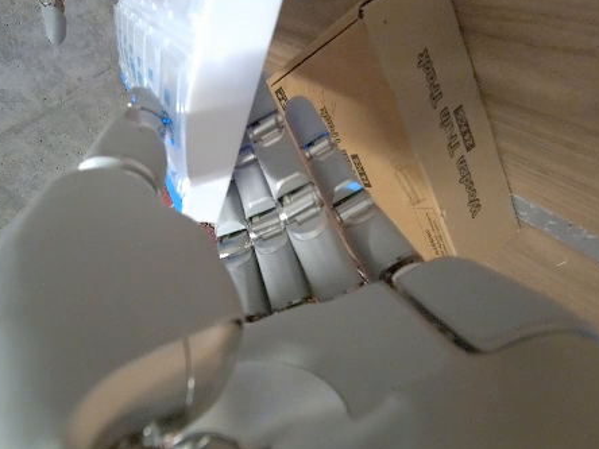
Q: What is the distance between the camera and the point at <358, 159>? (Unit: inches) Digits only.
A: 10.7
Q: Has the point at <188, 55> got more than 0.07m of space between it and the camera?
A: Yes
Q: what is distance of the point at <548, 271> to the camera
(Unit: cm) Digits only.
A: 28.7
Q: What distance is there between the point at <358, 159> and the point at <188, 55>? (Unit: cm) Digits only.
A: 20.1
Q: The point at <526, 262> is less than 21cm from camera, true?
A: No
